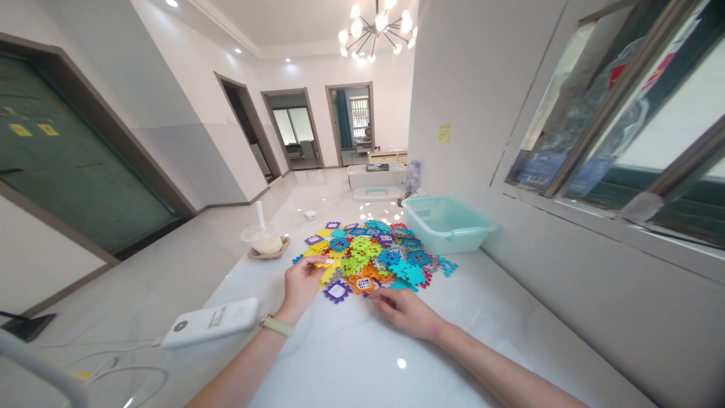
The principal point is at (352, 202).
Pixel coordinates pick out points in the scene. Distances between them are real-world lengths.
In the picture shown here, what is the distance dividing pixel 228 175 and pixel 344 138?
5788 mm

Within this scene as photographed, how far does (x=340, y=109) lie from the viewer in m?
6.18

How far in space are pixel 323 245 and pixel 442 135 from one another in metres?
0.64

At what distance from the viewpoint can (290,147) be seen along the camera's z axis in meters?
6.84

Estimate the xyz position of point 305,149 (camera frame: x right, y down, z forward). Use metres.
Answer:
(-1.884, -2.825, 6.983)

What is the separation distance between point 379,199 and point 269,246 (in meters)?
0.58

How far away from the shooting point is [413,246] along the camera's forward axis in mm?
499

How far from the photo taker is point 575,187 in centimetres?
31.3

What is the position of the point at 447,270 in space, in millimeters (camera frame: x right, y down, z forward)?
(233, 218, 430)

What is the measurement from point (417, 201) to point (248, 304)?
60.0 centimetres

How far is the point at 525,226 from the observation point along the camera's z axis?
0.37m

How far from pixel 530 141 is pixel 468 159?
0.26 meters

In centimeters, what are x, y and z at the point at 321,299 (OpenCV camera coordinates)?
(-7.2, 28.3, 39.2)

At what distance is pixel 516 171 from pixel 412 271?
0.38m

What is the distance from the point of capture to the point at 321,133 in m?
3.98

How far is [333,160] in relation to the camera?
14.130 ft

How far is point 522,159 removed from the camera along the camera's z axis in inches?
14.92

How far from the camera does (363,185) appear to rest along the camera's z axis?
107.4 cm
